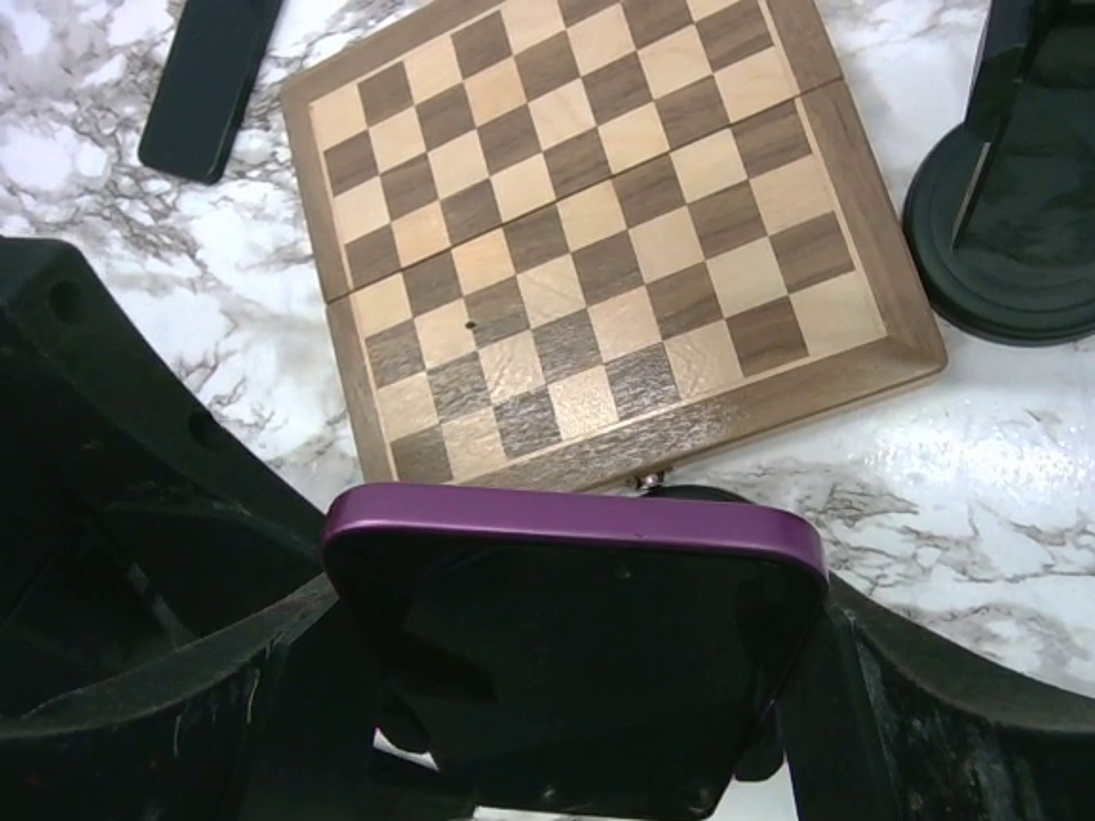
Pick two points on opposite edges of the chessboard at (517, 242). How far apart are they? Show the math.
Physical size ≈ 28.9 cm
Opposite edges: (325, 296), (867, 145)
Size in the image = sqrt((867 - 325)^2 + (296 - 145)^2) = 563 px
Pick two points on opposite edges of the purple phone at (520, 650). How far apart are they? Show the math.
Physical size ≈ 6.8 cm
Opposite edges: (374, 642), (790, 667)
Size in the image = sqrt((790 - 374)^2 + (667 - 642)^2) = 417 px
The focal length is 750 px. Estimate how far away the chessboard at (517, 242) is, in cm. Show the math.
Distance from the camera = focal length * physical size / size in the image = 750 * 28.9 / 563 = 38.5 cm
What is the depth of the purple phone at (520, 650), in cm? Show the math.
Distance from the camera = focal length * physical size / size in the image = 750 * 6.8 / 417 = 12.2 cm
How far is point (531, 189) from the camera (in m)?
0.38
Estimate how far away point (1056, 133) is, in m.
0.16
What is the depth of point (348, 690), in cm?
11.8
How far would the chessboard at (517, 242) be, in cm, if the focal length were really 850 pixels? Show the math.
Distance from the camera = focal length * physical size / size in the image = 850 * 28.9 / 563 = 43.6 cm
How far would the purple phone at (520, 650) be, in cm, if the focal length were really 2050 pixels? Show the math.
Distance from the camera = focal length * physical size / size in the image = 2050 * 6.8 / 417 = 33.4 cm
